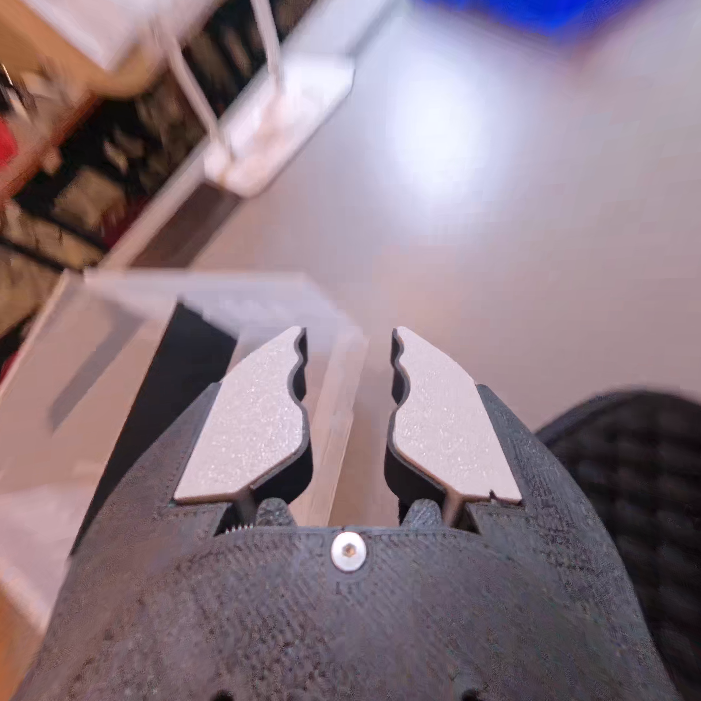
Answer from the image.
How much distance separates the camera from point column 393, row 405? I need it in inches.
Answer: Approximately 9.0 in
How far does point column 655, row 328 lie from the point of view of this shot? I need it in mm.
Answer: Approximately 182 mm
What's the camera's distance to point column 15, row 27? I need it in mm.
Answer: Approximately 224 mm
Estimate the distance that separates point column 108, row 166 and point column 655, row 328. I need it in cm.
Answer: Approximately 239.6 cm
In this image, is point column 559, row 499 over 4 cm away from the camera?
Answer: Yes
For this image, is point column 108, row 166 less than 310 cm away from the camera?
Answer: Yes
